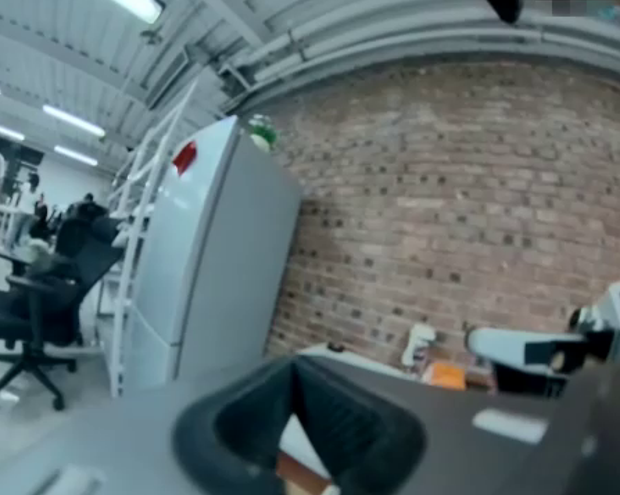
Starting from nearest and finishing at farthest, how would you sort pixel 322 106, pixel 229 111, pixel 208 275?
1. pixel 208 275
2. pixel 322 106
3. pixel 229 111

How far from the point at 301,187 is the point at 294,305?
0.612 metres

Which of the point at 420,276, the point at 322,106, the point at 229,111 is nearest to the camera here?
the point at 420,276

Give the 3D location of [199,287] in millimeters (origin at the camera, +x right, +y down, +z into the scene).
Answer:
(-371, 136, 637)

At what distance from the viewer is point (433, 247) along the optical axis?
788mm

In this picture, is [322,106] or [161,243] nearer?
[161,243]

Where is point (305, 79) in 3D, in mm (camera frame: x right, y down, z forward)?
(-8, -1387, 1465)

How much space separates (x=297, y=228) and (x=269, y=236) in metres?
0.260

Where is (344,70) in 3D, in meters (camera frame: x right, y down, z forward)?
(0.280, -1.306, 1.277)

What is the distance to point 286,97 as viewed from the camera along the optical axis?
5.021 ft

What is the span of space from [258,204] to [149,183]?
2.050 ft

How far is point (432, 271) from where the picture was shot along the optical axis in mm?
771

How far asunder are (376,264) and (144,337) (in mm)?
1010

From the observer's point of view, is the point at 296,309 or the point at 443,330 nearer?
the point at 443,330

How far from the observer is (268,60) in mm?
1346

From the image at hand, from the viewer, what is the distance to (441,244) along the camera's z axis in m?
0.775

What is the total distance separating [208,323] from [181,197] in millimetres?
494

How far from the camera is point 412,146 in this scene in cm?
91.6

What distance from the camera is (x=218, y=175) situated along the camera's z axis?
0.643m

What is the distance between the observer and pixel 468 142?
78.8cm

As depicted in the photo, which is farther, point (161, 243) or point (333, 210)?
point (333, 210)

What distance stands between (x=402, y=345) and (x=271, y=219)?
0.759m

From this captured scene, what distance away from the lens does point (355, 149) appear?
1071 millimetres
